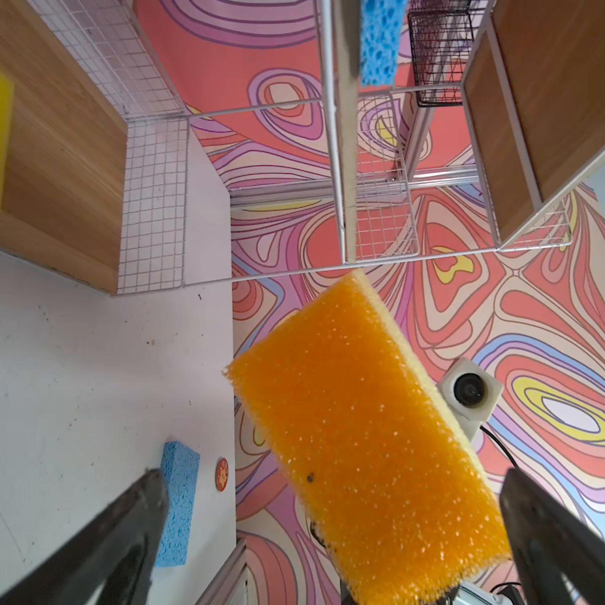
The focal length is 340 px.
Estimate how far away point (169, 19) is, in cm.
48.0
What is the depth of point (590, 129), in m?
0.22
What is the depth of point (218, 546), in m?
0.56
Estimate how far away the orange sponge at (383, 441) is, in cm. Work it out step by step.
Physical span: about 6.8 cm
Endpoints: (296, 491), (446, 405)
Apparent span = sqrt((446 - 296)^2 + (491 - 405)^2) = 173 px
Distance from the camera = focal length * physical span / apparent span = 340 * 6.8 / 173 = 13.4 cm
